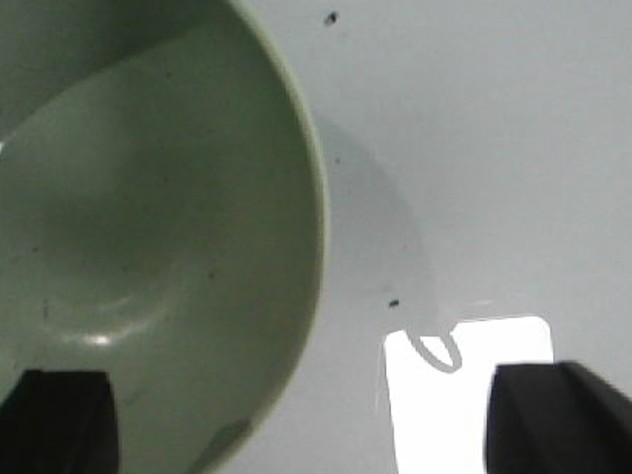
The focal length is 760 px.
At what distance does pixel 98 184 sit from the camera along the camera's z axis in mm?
219

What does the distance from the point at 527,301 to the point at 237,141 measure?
3.76 inches

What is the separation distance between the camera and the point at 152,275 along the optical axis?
0.221 meters

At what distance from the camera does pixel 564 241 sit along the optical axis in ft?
0.727

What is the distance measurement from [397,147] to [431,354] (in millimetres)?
61

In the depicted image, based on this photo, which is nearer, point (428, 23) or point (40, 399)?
point (40, 399)

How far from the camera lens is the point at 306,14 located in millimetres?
216

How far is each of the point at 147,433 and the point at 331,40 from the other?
0.118 meters

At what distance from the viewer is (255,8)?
217 mm

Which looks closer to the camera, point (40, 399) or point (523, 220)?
point (40, 399)

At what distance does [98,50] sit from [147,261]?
61 millimetres

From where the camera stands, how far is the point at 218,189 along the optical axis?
214 mm

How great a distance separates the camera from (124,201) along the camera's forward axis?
0.219 m

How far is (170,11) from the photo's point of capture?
0.610 feet

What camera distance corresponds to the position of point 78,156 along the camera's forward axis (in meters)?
0.218

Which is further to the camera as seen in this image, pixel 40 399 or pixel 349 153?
pixel 349 153

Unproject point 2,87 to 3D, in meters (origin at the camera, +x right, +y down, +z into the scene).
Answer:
(-0.087, -0.042, 0.208)

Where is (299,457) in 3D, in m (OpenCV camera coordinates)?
(-0.005, 0.065, 0.227)

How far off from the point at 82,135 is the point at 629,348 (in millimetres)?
169

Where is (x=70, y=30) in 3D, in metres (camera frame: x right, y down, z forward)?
(-0.065, -0.055, 0.200)

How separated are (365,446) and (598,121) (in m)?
0.115
